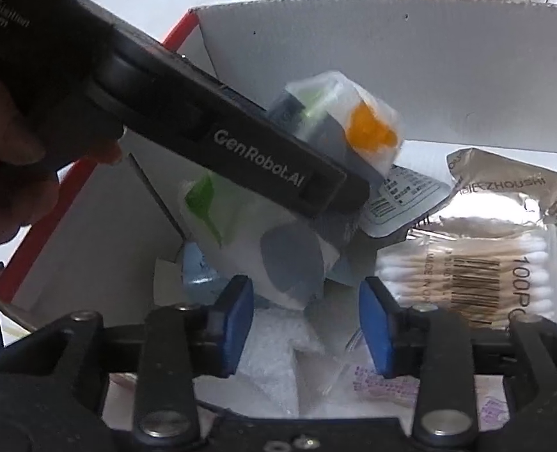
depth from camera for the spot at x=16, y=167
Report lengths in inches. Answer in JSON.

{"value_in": 5.8}

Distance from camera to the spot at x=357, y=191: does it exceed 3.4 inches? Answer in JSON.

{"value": true}

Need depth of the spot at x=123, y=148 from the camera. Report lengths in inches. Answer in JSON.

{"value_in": 9.2}

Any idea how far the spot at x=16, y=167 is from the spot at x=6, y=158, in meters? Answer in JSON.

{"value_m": 0.021}

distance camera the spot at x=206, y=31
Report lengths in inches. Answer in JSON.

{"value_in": 11.2}

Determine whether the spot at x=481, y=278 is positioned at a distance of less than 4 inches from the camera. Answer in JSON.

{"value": false}

